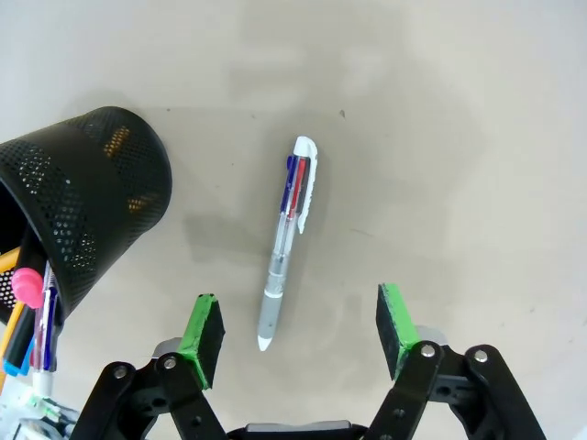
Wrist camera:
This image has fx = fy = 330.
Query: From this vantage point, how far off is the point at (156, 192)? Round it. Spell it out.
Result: Six inches.
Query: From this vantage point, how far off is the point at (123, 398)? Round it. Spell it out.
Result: Three inches.
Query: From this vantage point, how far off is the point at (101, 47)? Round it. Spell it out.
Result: Six inches.
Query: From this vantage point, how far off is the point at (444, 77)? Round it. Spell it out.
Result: Five inches.
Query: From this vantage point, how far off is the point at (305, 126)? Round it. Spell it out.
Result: Six inches.
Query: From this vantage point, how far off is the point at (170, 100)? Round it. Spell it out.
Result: Six inches.
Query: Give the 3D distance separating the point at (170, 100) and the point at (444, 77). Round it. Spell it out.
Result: Five inches.
